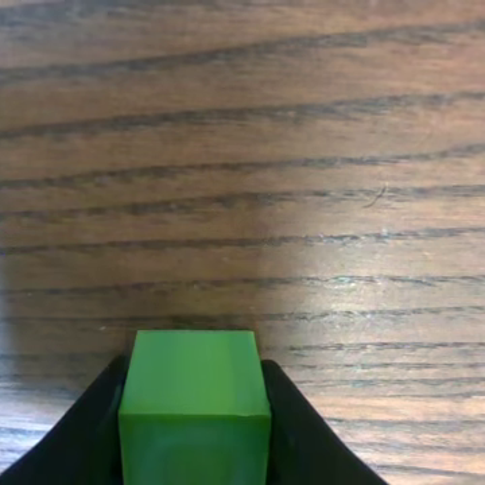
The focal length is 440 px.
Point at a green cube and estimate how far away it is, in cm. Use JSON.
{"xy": [196, 415], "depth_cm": 7.5}
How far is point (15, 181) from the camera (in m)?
0.09
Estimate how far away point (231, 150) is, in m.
0.09
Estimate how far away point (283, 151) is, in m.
0.09
